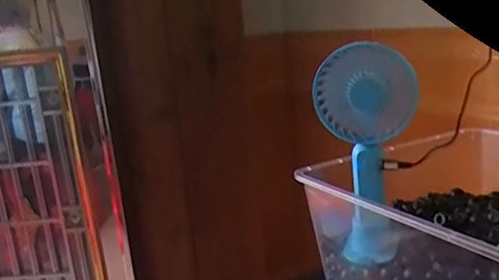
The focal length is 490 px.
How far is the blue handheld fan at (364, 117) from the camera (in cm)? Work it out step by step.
Edge pixels: (364, 40), (364, 264)
Physical span: about 23.7 cm
Apparent span = 264 - 40 = 224 px
Distance from the camera = focal length * physical span / apparent span = 490 * 23.7 / 224 = 51.8 cm
